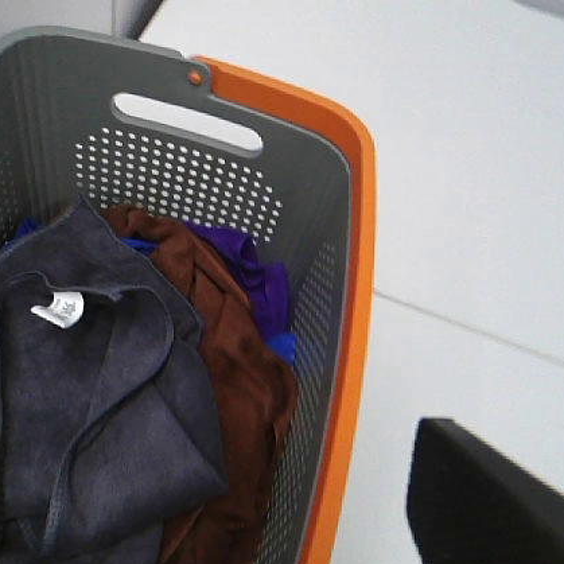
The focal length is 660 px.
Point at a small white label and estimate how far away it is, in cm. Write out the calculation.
Location: (57, 311)
Opposite edges: (31, 310), (84, 310)
Apparent size = 84 - 31 = 53 px
Real size: about 3.3 cm
Distance from the camera = focal length * real size / apparent size = 660 * 3.3 / 53 = 41.1 cm
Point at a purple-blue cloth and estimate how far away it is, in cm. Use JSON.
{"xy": [264, 288], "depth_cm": 55.7}
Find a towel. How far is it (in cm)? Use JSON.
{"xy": [78, 416], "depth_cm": 41.7}
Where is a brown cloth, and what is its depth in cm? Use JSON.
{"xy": [226, 391], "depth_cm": 44.7}
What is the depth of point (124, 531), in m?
0.37
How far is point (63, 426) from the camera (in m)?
0.41
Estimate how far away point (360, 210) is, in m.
0.40
